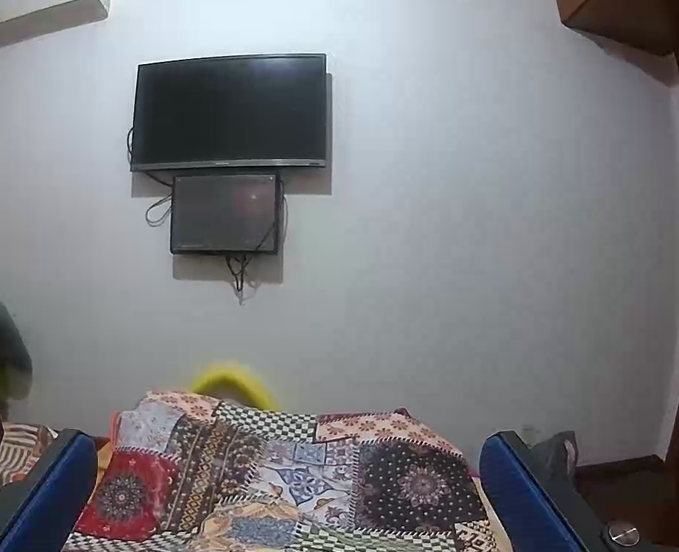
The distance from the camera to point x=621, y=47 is 5.4 ft.
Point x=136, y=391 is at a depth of 5.4 ft.
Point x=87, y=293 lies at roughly 5.3 ft from the camera.
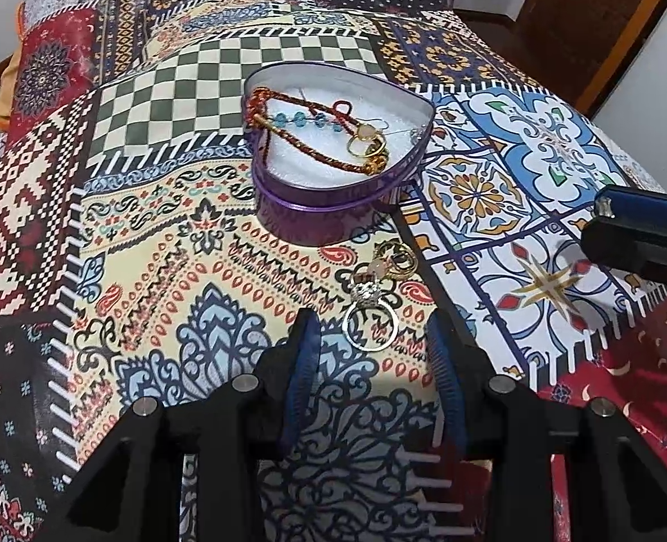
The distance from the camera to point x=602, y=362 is 0.4 ft.
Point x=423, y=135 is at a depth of 0.5 ft.
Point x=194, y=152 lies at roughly 0.5 ft from the camera.
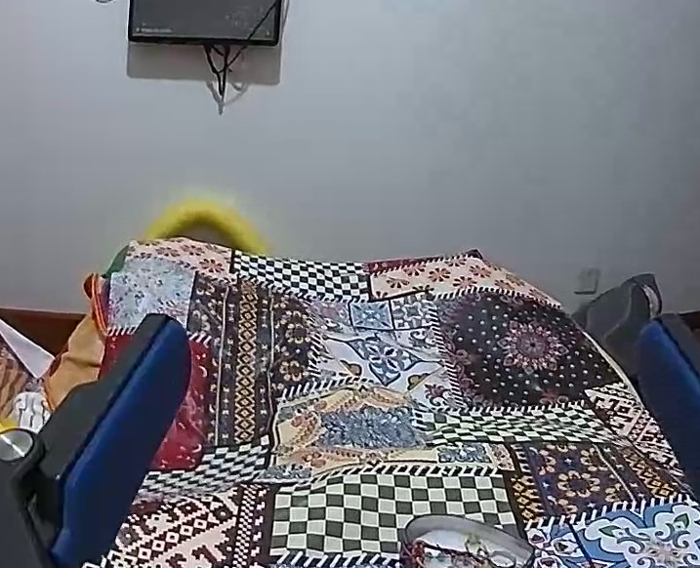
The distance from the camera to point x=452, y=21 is 5.0 ft.
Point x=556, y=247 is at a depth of 6.0 ft.
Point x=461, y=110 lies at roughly 5.3 ft from the camera.
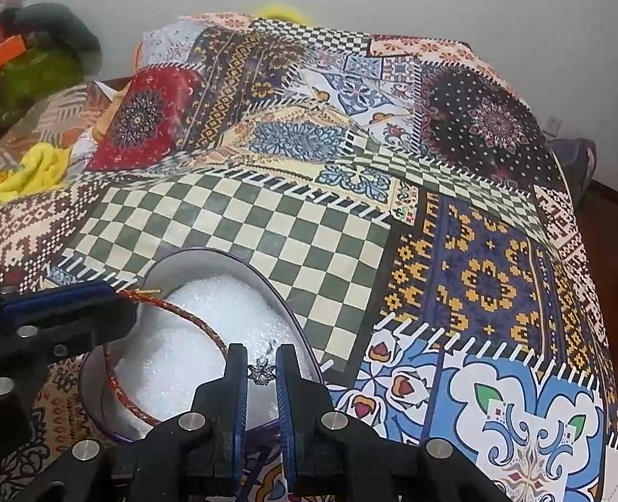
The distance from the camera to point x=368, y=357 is 0.5 ft.
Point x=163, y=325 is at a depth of 0.5 ft.
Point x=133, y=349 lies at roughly 0.4 ft from the camera.
